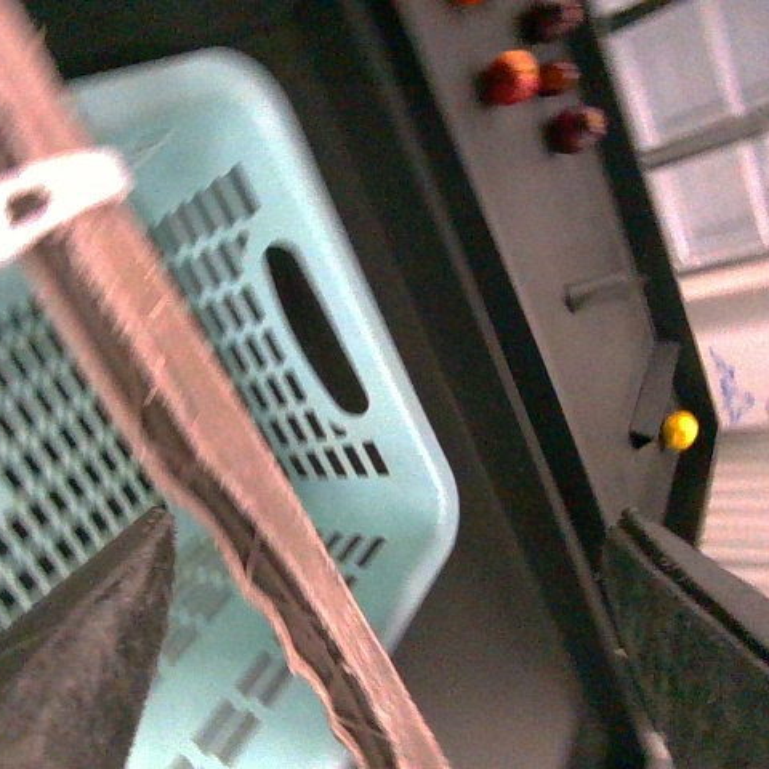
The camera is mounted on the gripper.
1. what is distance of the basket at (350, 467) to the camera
It's about 408 mm away.
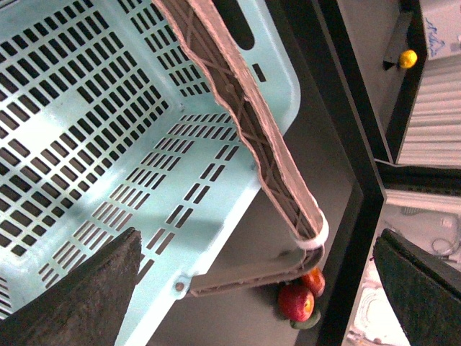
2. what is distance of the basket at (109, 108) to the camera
It's about 381 mm away.
